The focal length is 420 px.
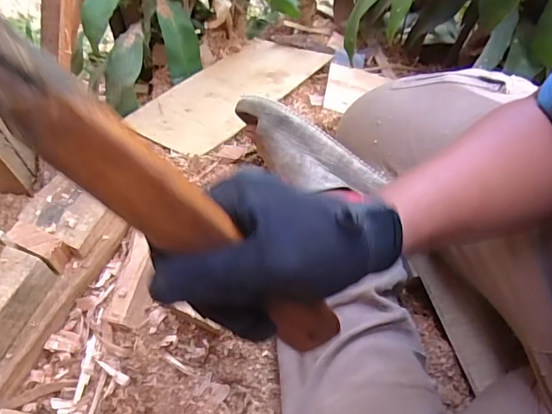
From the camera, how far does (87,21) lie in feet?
2.478

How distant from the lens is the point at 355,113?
648 millimetres

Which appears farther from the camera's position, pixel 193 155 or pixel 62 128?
pixel 193 155

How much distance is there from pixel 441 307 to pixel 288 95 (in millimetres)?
472

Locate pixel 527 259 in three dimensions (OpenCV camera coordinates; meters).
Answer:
(0.240, 0.050, 0.422)

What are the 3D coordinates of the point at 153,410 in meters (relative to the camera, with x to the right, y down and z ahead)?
(-0.134, 0.221, 0.454)

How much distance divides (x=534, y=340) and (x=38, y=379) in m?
0.512

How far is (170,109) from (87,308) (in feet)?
1.417

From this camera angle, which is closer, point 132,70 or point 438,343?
point 438,343

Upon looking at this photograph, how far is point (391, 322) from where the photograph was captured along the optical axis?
448 millimetres

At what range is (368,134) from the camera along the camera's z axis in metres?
0.592

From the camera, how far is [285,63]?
87.1 centimetres

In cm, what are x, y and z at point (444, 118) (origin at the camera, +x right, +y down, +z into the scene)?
(20.5, -10.8, 52.9)

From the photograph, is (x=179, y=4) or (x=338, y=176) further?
(x=179, y=4)

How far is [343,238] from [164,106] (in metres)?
0.659

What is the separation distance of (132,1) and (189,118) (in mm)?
386

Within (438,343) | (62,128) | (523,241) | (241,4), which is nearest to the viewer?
(62,128)

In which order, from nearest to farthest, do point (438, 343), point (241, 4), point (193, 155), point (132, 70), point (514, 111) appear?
1. point (514, 111)
2. point (438, 343)
3. point (193, 155)
4. point (132, 70)
5. point (241, 4)

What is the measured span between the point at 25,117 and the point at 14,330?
38.2 centimetres

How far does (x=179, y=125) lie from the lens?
766 mm

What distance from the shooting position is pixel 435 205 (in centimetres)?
29.6

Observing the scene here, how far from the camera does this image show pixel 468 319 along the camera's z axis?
0.527 meters

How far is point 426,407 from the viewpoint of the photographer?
38.7cm
